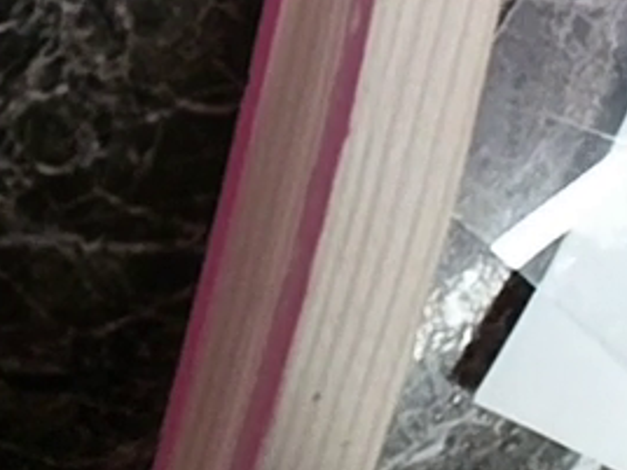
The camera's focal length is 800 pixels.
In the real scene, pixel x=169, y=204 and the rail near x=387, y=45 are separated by 3.3 centimetres, point to point.
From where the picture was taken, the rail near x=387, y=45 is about 7.7 centimetres away.
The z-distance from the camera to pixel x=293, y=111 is 8.5 centimetres.
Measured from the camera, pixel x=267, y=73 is 8.9 centimetres away.
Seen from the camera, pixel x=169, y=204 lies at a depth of 9.4 centimetres.
